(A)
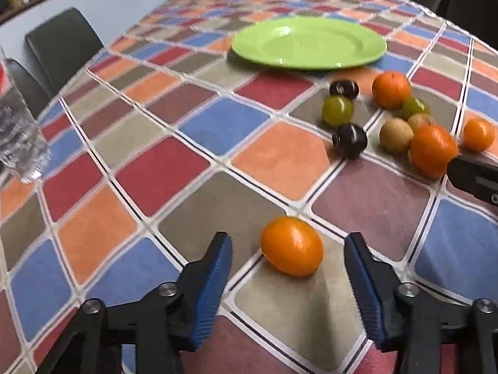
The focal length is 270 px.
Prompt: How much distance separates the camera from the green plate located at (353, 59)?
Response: approximately 0.299 m

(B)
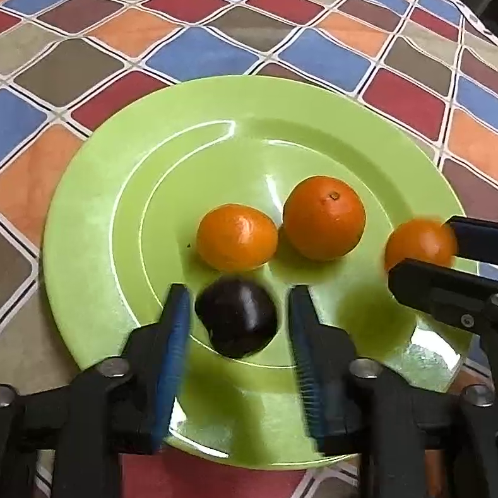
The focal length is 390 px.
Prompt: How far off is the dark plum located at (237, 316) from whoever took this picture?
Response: approximately 0.105 m

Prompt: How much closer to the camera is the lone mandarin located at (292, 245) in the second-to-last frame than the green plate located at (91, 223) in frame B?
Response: 0.037 m

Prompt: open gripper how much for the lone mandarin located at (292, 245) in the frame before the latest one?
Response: approximately 0.035 m

